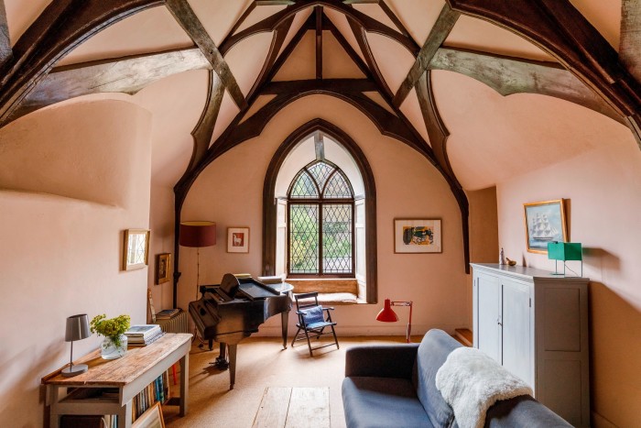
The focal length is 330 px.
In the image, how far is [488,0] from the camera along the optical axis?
94.3 inches

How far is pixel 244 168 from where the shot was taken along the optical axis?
5605 millimetres

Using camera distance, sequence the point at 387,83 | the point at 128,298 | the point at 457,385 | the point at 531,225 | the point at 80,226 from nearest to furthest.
the point at 457,385 < the point at 80,226 < the point at 128,298 < the point at 531,225 < the point at 387,83

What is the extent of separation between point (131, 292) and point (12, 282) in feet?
3.81

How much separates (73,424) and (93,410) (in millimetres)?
225

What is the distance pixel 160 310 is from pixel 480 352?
4.54 m

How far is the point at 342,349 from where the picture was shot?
15.8ft

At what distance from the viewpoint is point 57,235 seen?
96.7 inches

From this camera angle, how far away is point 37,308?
2.30 meters

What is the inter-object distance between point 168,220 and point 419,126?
14.1ft

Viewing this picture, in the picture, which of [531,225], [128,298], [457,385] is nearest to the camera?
[457,385]

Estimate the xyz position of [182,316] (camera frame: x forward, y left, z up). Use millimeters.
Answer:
(5090, 2151, -1600)

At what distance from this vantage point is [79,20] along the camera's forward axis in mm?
2096

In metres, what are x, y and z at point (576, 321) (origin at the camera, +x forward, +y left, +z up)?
(2.96, -2.33, -0.97)

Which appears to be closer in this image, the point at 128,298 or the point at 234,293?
the point at 128,298

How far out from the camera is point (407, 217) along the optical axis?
5.54 meters

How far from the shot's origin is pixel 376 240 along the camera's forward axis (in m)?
5.51

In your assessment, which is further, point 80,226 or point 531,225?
point 531,225

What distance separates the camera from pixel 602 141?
2.76 m

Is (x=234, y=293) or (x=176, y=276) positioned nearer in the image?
(x=234, y=293)

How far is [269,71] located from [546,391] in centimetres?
529

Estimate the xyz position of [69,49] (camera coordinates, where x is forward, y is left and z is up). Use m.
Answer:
(2.10, 1.62, 1.06)

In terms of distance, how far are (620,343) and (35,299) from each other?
4502 millimetres
